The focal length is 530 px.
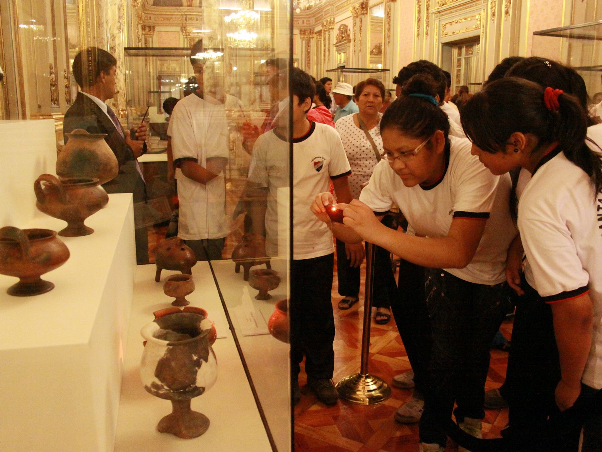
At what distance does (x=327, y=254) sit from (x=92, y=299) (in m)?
1.39

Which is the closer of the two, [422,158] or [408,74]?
[422,158]

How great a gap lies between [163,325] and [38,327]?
0.42 metres

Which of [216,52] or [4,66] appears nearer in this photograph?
[216,52]

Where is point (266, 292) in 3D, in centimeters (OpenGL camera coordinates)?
(-10, -19, -153)

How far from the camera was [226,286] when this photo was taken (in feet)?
8.01

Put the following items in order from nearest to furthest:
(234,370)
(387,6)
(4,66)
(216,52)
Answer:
1. (234,370)
2. (216,52)
3. (4,66)
4. (387,6)

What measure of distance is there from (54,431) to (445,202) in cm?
138

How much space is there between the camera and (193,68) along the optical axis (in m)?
3.24

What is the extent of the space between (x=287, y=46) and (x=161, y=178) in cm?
246

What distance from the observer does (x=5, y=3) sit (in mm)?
3829

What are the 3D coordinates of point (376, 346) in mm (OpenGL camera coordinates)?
(472, -753, -3320)

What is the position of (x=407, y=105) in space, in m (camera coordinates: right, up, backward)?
(0.35, 0.40, -1.76)

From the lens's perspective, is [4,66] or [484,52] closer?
[4,66]

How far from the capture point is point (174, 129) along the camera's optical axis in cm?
294

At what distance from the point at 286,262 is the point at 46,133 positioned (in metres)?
1.82

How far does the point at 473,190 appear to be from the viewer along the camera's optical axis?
171 cm

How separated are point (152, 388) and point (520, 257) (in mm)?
1319

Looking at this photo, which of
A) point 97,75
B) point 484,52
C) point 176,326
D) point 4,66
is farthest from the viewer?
point 484,52

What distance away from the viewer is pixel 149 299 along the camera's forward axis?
8.55 ft

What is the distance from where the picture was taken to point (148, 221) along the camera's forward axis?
3346mm

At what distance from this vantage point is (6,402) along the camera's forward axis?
1.08 metres

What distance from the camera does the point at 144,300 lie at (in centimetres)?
260
